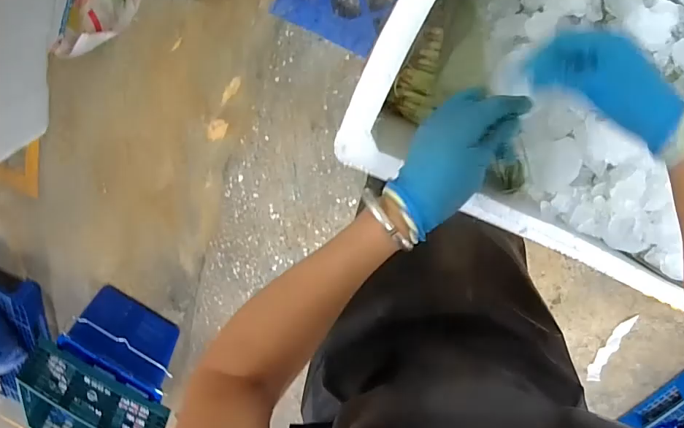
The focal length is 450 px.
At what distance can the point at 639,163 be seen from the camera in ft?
1.396

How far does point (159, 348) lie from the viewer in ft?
5.475

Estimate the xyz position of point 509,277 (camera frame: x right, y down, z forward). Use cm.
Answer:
(25.2, 9.5, 64.4)

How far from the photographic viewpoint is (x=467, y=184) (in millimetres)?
350

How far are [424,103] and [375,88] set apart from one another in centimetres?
13.7

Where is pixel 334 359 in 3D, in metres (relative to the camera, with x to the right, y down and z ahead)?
(-0.012, 0.167, 0.506)

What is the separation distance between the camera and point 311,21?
40.05 inches

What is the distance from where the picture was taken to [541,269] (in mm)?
1439

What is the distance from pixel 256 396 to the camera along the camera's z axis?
0.332 m

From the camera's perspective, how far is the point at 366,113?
448 mm

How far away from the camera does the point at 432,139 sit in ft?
1.184

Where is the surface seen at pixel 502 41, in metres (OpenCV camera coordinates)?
(0.161, -0.190, 0.435)

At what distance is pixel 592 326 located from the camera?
1.509m

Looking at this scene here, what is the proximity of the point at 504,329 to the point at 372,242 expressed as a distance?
0.257 m

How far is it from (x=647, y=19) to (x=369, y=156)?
35.2cm
